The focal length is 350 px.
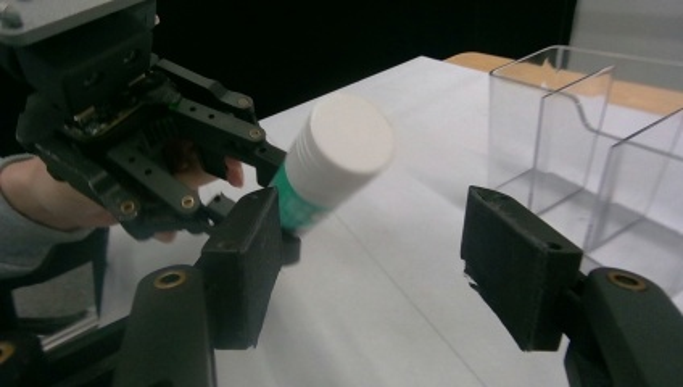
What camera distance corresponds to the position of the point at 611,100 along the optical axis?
0.222m

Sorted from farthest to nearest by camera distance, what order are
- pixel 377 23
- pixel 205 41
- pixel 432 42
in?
pixel 432 42 > pixel 377 23 > pixel 205 41

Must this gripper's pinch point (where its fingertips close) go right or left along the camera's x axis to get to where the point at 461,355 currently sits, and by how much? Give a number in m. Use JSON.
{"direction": "right", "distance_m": 0.056}

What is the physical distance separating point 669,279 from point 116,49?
0.294 metres

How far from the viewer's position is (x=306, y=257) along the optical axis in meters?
0.273

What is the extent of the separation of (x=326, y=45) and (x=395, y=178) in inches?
28.83

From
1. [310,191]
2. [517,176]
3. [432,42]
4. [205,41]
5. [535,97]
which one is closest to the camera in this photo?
[310,191]

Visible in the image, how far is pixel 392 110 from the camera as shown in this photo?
44.7 cm

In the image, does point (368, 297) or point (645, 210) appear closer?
point (645, 210)

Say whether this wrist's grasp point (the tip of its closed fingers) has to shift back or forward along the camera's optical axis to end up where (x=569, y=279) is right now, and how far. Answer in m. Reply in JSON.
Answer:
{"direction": "back", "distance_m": 0.038}

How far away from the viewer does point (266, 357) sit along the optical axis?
21.2 centimetres

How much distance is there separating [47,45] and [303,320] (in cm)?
19.1

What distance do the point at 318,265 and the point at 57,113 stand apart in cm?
17.9

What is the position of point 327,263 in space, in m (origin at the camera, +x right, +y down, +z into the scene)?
(-0.010, 0.053, 0.263)

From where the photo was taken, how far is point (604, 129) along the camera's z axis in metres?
0.230

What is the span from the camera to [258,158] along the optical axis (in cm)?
17.5

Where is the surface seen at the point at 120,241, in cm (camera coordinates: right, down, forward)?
(-21.6, 4.7, 34.1)

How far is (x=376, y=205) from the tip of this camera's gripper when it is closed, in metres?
0.193

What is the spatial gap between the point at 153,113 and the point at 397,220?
18.7cm

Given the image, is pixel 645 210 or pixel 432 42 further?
pixel 432 42

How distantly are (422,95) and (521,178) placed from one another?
250 millimetres

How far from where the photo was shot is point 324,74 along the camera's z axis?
3.225 ft

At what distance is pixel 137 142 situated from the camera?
0.555 ft

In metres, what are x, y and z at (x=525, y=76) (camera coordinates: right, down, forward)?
(0.125, -0.079, 0.236)

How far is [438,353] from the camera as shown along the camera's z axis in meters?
0.192

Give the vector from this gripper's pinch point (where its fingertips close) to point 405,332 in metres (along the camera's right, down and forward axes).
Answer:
(0.029, 0.076, 0.093)

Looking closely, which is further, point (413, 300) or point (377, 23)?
point (377, 23)
